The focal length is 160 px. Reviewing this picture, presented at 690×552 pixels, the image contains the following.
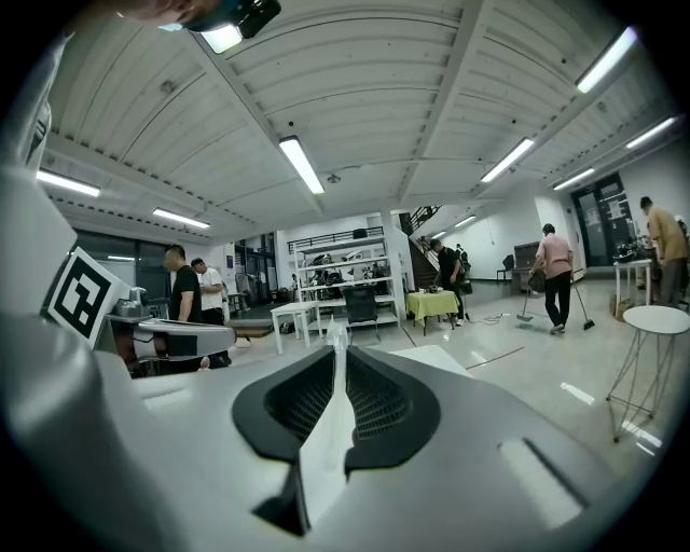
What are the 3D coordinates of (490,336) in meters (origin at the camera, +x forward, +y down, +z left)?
(1.782, 0.979, -2.118)

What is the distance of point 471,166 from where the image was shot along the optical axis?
236.3 centimetres

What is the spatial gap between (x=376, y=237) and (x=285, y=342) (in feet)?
9.081

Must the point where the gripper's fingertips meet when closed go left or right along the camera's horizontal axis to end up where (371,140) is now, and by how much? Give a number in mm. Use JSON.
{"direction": "right", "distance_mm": 387}

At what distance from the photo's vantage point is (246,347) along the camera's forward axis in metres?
2.719

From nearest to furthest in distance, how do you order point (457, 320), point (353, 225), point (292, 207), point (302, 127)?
point (302, 127) < point (457, 320) < point (292, 207) < point (353, 225)

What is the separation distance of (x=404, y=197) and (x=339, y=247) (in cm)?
185.5

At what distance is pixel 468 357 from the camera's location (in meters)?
1.525

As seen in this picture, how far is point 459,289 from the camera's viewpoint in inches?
99.63

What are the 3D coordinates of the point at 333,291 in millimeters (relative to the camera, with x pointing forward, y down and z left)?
(3993, 550, 252)

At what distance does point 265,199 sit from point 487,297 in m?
6.102

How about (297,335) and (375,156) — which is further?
(297,335)

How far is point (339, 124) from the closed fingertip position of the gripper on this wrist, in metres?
2.293

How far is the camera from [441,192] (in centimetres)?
351.6

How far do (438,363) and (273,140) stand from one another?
2333 millimetres

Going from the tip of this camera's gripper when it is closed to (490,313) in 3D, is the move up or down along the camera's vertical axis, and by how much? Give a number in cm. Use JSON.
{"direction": "down", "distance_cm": 83.8}

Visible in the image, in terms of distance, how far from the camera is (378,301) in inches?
122.66

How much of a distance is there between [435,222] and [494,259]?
89.39 inches

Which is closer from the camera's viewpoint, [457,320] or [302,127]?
[302,127]

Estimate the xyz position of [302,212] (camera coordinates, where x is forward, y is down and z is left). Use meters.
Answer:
(4.008, -1.464, 1.070)

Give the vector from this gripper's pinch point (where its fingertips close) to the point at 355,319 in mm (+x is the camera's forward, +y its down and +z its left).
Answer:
(2418, 750, -190)

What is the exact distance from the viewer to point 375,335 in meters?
2.769

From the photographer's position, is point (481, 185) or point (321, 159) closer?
point (321, 159)

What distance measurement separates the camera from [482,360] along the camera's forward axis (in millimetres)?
1375

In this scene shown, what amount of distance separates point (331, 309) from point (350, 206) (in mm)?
2601

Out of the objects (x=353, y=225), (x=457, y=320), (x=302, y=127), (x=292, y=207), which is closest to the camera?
(x=302, y=127)

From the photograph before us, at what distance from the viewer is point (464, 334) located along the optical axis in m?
2.091
